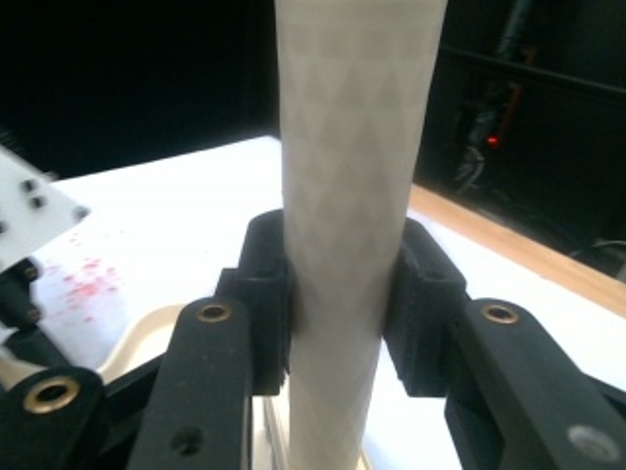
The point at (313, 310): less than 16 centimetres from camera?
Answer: Yes
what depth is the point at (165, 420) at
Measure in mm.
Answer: 49 millimetres
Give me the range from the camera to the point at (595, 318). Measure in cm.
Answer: 35.5 centimetres
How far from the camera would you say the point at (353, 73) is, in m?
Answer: 0.061 metres
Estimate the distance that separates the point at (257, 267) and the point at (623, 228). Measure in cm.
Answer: 176.7 centimetres
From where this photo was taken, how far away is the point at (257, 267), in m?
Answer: 0.080 metres
